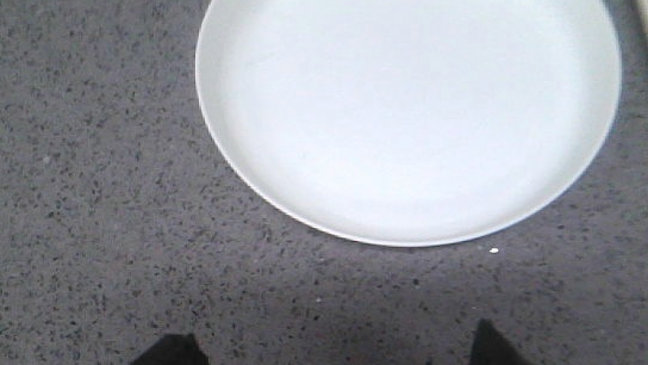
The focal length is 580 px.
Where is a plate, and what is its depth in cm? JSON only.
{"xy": [399, 116], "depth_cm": 27.1}
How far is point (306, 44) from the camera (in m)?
0.288
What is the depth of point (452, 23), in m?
0.288
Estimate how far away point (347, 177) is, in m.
0.261
